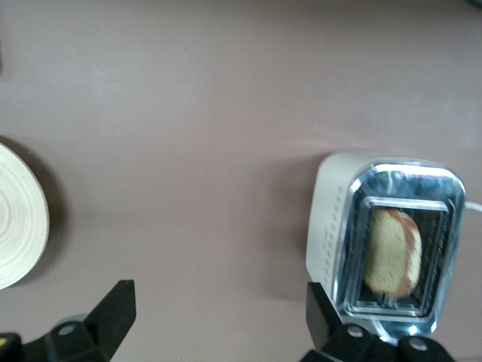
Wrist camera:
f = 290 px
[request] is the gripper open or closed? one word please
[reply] open
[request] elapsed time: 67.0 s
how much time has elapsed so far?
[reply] 67.0 seconds have elapsed.
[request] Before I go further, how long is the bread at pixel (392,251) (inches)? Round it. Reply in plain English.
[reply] Based on the photo, the length of the bread at pixel (392,251) is estimated at 4 inches.
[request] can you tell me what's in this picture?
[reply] a robot gripper's two black fingers are at the bottom of the view, over a plain light surface with a white and chrome toaster holding a slice of bread on the right and a round white object partly in view on the left.
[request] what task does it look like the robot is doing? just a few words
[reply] handling bread in a toaster
